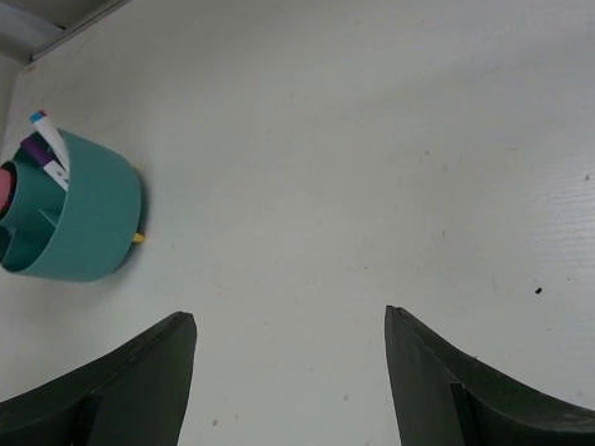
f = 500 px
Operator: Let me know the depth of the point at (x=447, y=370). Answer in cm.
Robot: 9.2 centimetres
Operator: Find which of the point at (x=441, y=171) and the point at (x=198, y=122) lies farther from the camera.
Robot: the point at (x=198, y=122)
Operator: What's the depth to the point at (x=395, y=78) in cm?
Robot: 37.2 centimetres
